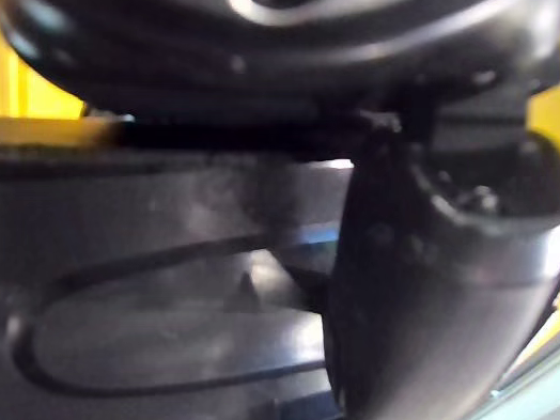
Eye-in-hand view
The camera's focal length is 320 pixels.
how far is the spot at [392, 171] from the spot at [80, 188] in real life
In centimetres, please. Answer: Roughly 5.7 cm in a straight line.
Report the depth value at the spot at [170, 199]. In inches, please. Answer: About 2.6 in from the camera.
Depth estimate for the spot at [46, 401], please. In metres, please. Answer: Estimated at 0.078 m.
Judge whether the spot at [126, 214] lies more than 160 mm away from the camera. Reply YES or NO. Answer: NO
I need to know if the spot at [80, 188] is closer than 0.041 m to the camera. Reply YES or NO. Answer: NO
